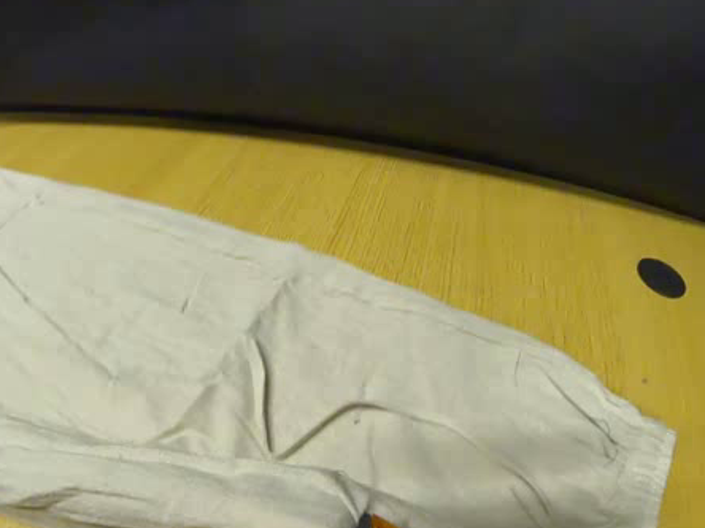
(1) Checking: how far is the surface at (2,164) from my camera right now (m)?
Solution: 0.464 m
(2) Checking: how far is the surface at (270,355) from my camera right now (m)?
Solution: 0.308 m
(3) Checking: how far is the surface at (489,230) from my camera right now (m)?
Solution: 0.438 m
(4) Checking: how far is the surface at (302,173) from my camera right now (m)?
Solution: 0.479 m
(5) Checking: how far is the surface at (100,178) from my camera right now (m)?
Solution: 0.452 m
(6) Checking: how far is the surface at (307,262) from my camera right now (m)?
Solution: 0.374 m
